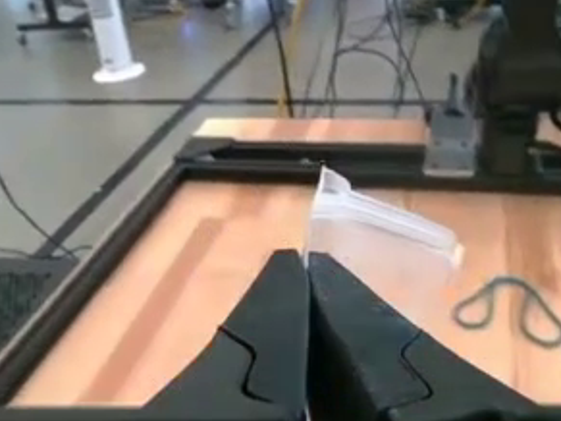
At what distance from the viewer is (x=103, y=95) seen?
3.305 m

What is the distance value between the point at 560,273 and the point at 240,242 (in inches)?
11.54

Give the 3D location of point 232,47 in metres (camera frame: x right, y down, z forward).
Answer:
(-0.305, -1.016, 3.837)

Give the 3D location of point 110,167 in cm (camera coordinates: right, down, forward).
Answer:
(-70.9, -18.1, 256.2)

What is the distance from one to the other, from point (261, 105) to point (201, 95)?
14.93 inches

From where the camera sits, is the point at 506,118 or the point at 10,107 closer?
the point at 506,118

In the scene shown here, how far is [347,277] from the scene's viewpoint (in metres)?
0.095

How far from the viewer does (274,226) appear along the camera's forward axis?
2.141 ft

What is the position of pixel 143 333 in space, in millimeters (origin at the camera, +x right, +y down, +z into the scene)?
(-117, 104, 533)

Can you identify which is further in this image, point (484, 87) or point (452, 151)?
point (452, 151)

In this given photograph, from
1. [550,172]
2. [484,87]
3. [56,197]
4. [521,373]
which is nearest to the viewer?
[521,373]

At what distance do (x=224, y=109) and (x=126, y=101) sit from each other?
60.5 cm

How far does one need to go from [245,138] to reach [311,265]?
730 millimetres

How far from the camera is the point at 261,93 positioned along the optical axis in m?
3.072

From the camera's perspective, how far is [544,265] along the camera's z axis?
21.92 inches

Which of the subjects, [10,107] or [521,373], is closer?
[521,373]

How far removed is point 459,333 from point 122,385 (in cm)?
26.4

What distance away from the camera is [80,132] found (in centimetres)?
290.8

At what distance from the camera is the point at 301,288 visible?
0.291 ft

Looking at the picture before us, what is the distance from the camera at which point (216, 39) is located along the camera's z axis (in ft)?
13.120

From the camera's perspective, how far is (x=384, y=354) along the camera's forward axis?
0.230 ft

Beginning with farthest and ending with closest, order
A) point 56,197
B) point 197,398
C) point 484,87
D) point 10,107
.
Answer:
point 10,107, point 56,197, point 484,87, point 197,398
